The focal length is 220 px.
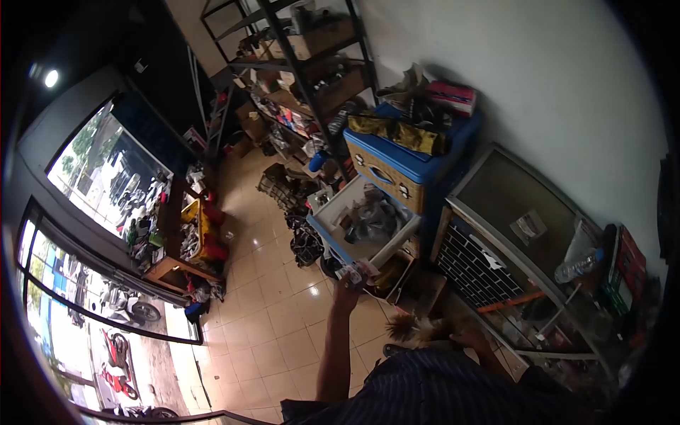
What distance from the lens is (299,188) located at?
2.23 metres

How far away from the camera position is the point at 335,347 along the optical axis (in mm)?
469

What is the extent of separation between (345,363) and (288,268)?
1.63 meters

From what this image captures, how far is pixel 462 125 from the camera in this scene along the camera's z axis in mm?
709

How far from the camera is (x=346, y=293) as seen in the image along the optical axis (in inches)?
22.72

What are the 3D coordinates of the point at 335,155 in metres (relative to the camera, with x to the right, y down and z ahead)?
(-0.057, -0.321, 1.292)

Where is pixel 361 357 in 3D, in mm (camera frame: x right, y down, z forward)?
(131, 1120, 1356)

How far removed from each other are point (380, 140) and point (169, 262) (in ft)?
6.66

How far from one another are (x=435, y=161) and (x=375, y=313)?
122.5 cm

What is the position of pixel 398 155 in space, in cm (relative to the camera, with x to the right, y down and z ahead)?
(18.2, -17.8, 69.8)

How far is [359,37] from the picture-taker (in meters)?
0.83

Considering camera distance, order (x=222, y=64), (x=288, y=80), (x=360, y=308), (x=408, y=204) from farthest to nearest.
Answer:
(x=222, y=64) → (x=360, y=308) → (x=288, y=80) → (x=408, y=204)

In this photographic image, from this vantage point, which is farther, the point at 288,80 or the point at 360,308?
the point at 360,308

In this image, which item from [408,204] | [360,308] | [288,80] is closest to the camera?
[408,204]

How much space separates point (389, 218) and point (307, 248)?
1039mm

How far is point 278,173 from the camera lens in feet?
6.84

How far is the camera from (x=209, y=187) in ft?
9.96

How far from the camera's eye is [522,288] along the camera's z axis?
588mm

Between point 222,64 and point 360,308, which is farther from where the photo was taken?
point 222,64

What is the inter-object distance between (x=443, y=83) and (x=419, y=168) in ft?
1.45

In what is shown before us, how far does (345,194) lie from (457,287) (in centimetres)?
96.6

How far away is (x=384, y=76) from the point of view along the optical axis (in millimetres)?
1044
